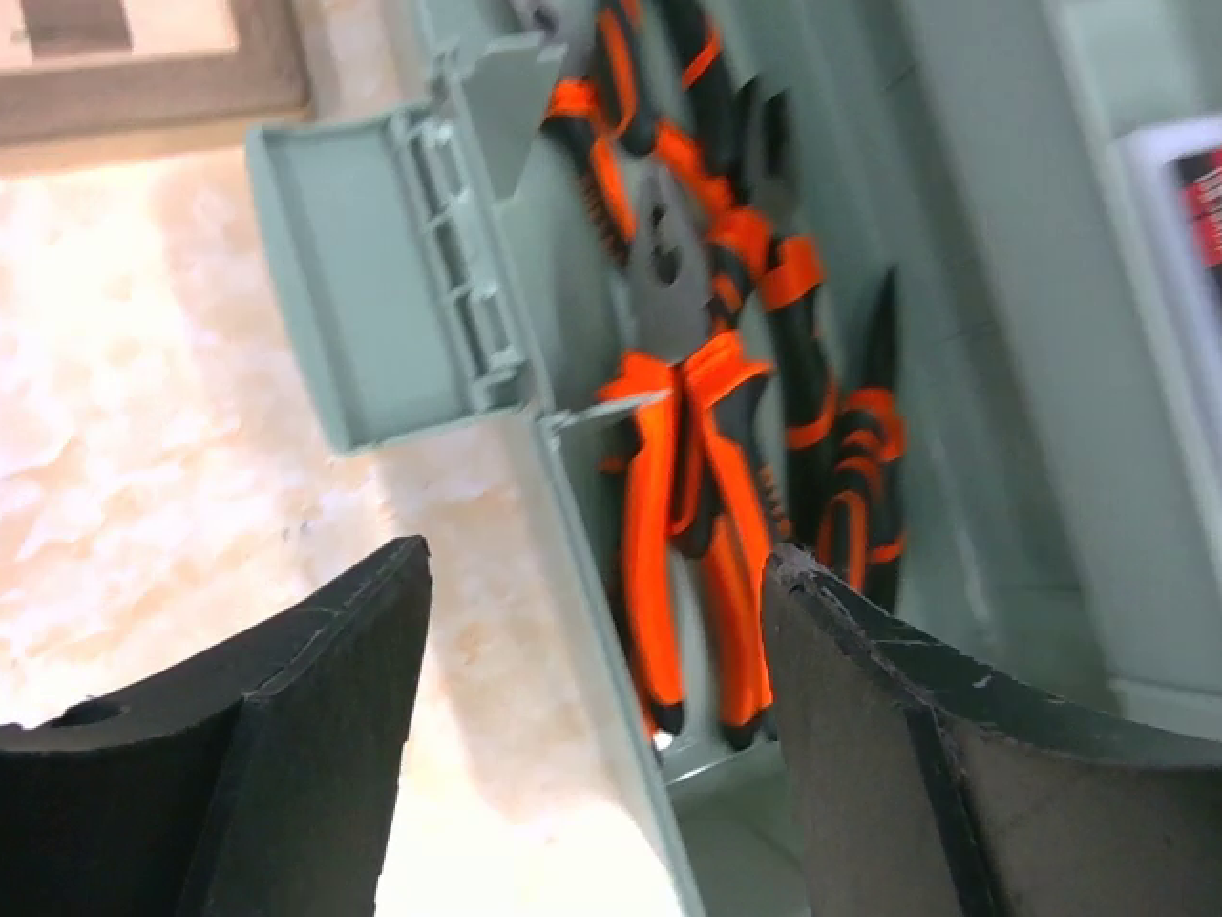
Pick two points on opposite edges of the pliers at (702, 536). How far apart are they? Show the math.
Actual span ≈ 21.3 cm
Edge pixels: (660, 168), (726, 737)
Span in the image = √((726 - 660)² + (737 - 168)²) = 573 px
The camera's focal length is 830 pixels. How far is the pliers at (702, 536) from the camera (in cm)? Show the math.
Depth = focal length · actual span / span in the image = 830 · 21.3 / 573 = 30.9 cm
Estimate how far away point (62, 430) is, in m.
0.28
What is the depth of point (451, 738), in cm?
30.6
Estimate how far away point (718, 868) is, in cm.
27.8
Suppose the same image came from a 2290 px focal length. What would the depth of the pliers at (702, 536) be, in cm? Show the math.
Depth = focal length · actual span / span in the image = 2290 · 21.3 / 573 = 85.1 cm
